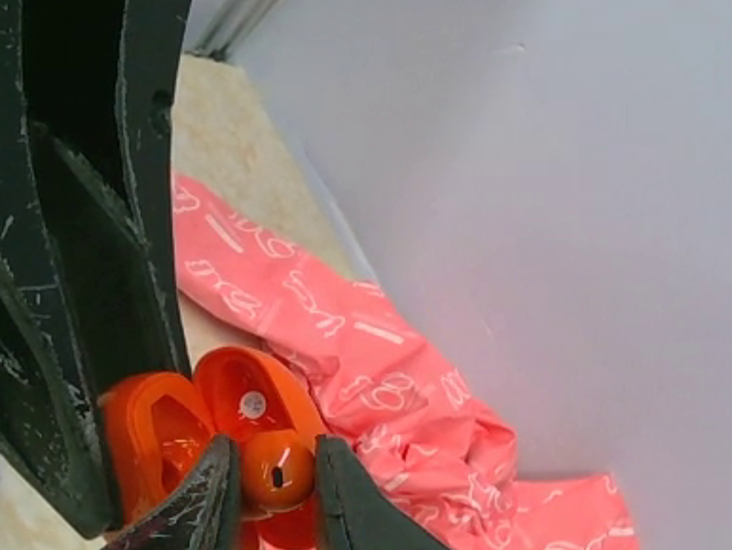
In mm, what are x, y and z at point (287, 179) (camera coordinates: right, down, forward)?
(-85, -100, 800)

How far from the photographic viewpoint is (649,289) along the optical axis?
63.4 centimetres

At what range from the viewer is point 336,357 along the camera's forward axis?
0.576 meters

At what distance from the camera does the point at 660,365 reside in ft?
2.060

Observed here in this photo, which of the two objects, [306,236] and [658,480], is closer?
[658,480]

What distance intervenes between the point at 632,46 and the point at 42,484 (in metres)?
0.615

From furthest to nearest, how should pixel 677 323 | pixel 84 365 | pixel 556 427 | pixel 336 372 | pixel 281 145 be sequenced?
pixel 281 145, pixel 556 427, pixel 677 323, pixel 336 372, pixel 84 365

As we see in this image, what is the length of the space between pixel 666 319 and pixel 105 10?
22.75 inches

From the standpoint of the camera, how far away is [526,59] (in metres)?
0.696

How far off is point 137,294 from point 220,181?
578mm

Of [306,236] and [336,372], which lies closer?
[336,372]

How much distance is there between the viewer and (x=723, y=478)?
0.599 metres

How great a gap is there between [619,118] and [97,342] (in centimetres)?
57.2

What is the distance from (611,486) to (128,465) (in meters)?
0.575

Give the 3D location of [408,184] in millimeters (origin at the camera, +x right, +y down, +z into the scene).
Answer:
(42, -90, 772)

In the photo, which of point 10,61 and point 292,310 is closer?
point 10,61

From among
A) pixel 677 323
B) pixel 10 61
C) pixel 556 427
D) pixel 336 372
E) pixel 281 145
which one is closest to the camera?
pixel 10 61

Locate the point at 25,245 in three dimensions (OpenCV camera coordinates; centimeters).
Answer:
(-5.8, -0.5, 12.3)

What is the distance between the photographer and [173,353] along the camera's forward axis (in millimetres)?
155

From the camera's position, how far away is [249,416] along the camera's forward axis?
0.155 meters

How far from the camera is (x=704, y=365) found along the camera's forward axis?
0.608 meters

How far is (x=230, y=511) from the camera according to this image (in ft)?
0.339

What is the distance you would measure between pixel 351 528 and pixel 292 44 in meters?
0.822
